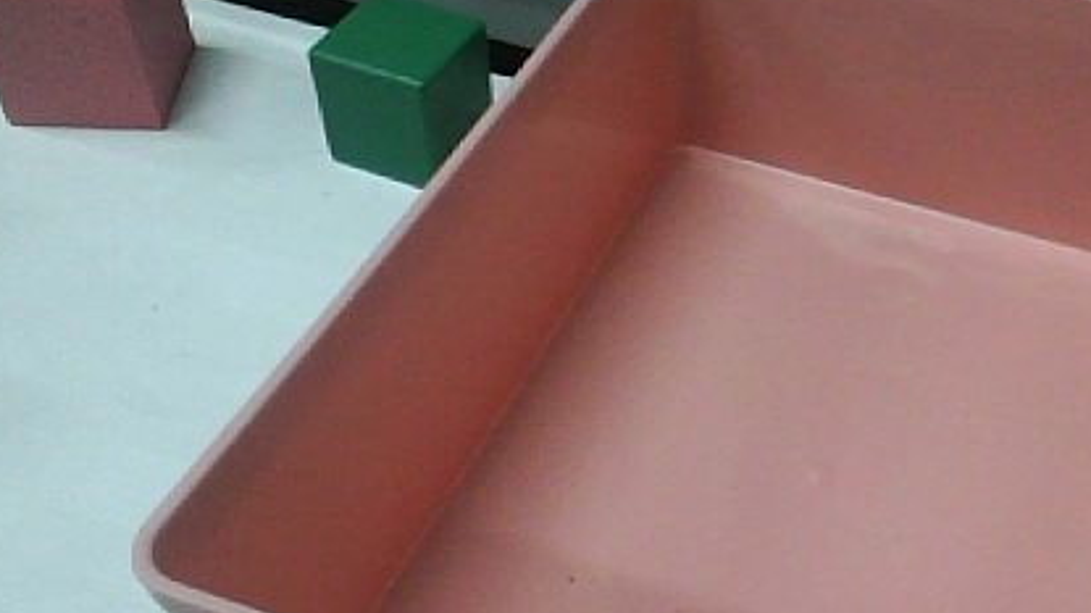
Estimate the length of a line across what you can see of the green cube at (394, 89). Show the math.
Real size ≈ 6.6 cm
Opposite edges: (371, 168), (421, 2)
Size in pixels = √((421 - 371)² + (168 - 2)²) = 173 px
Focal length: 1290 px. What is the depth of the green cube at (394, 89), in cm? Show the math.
Depth = focal length × real size / size in pixels = 1290 × 6.6 / 173 = 49.2 cm
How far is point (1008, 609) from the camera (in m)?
0.402
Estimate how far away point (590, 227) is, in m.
0.471
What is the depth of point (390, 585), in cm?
39.0
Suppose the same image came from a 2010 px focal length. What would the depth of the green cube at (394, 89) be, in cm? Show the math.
Depth = focal length × real size / size in pixels = 2010 × 6.6 / 173 = 76.7 cm
